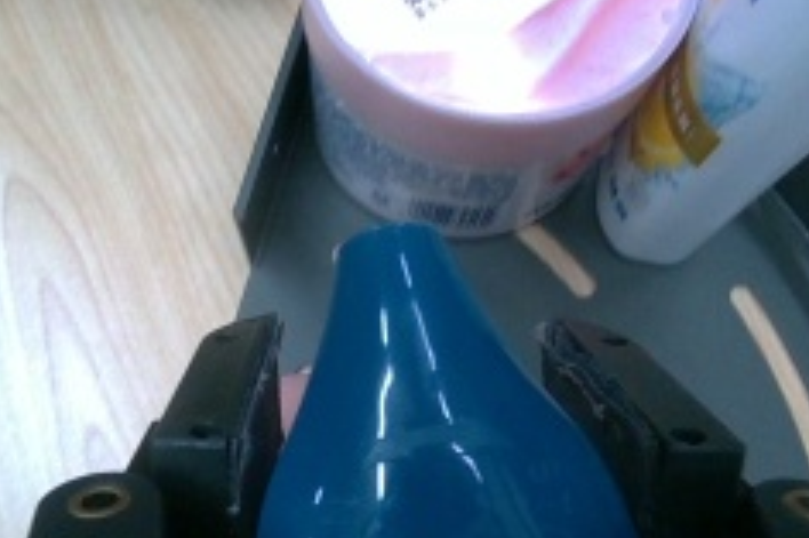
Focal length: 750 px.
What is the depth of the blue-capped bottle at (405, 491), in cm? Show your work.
Actual size ≈ 3.5 cm
Endpoints: (269, 491), (618, 491)
Size in the image = 618 - 269 = 349 px
Depth = focal length × actual size / size in the image = 750 × 3.5 / 349 = 7.5 cm
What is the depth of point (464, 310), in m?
0.08
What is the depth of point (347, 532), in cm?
7.1
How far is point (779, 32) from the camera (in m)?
0.14
